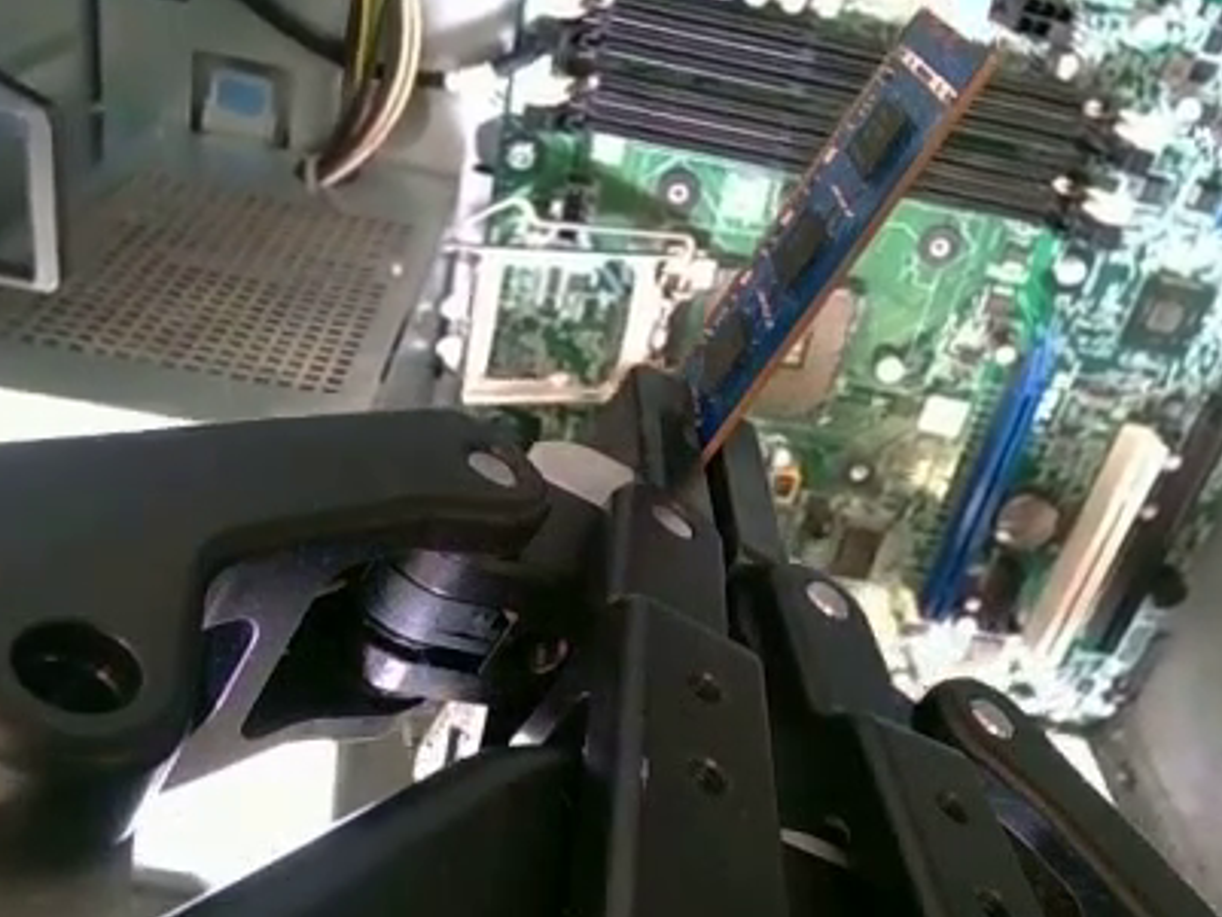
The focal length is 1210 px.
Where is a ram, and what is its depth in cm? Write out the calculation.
Position in the image: (842, 217)
Endpoints: (698, 407), (960, 33)
Span in the image = √((960 − 698)² + (407 − 33)²) = 457 px
Physical span ≈ 5.4 cm
Depth = focal length × physical span ÷ span in the image = 1210 × 5.4 ÷ 457 = 14.3 cm
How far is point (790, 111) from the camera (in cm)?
31.2
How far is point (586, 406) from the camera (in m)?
0.36
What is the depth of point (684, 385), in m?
0.16
